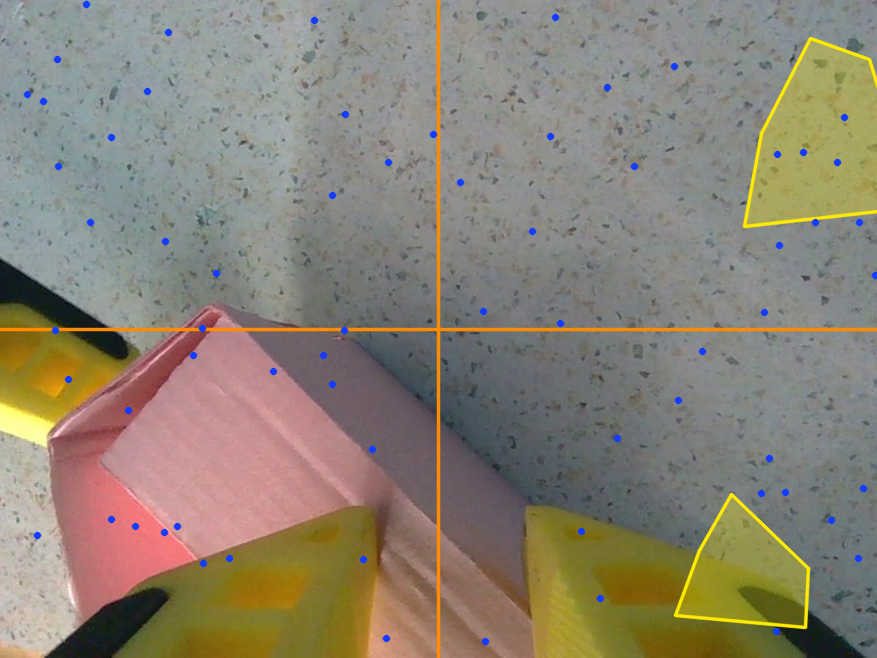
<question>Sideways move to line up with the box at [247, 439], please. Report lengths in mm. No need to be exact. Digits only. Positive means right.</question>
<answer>-40</answer>
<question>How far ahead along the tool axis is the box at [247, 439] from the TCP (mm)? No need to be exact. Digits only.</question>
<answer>18</answer>
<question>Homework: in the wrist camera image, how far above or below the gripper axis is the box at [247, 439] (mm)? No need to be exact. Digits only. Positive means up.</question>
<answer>7</answer>
